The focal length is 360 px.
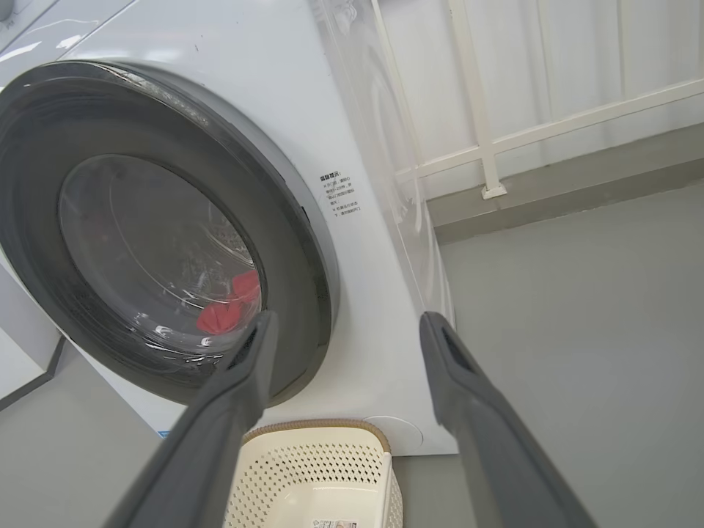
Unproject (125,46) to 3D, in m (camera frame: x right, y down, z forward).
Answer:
(-0.217, -0.209, 0.324)

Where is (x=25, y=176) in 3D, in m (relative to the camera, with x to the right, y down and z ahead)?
(-0.390, -0.105, 0.396)

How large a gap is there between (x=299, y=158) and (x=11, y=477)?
1.356m

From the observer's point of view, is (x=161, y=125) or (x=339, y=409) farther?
(x=339, y=409)

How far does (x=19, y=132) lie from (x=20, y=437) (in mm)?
1332

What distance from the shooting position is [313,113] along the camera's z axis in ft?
1.078

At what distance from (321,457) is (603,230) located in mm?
846

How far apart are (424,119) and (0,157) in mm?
1003

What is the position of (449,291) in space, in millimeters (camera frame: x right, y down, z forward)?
(235, 66, 878)

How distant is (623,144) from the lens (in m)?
1.076

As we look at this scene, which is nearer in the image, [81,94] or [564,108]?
[81,94]

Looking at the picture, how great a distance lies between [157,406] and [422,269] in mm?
540

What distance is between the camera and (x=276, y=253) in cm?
36.5

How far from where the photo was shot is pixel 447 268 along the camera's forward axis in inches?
40.27

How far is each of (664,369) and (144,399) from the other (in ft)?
2.873

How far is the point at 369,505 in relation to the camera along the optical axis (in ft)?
1.797

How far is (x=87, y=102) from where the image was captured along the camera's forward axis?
1.078 feet

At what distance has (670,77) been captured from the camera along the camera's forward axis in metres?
0.993

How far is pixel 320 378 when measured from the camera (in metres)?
0.517

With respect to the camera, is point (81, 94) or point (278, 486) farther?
point (278, 486)

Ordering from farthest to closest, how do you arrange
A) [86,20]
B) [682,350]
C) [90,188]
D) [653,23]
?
[653,23] → [682,350] → [90,188] → [86,20]

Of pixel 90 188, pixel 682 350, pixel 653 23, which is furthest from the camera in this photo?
pixel 653 23

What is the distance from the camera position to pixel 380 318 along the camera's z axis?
440 millimetres
